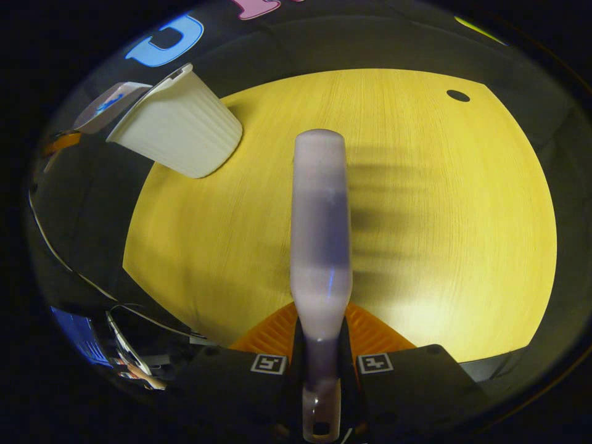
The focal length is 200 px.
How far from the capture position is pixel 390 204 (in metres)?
0.18

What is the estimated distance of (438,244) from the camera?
150 millimetres

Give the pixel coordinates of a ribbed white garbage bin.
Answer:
[179, 130]

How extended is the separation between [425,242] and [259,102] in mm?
368

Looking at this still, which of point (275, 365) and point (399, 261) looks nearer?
point (275, 365)

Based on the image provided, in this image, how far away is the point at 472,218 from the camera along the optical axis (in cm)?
14.0

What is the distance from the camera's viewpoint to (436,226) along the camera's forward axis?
0.508 feet

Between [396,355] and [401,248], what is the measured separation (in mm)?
125

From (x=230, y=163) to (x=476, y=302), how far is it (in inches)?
14.70

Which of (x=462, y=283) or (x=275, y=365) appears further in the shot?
(x=462, y=283)

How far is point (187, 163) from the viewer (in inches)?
9.93

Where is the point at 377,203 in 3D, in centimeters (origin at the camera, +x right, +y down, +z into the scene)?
(8.1, -2.2, 18.3)

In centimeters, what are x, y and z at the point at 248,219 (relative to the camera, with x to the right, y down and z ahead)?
(-5.9, -0.4, 23.8)

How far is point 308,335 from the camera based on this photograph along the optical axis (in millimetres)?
92

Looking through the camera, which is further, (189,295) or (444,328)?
(189,295)

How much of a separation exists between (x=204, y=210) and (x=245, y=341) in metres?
0.24

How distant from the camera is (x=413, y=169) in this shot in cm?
17.7

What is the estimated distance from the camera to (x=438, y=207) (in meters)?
0.16
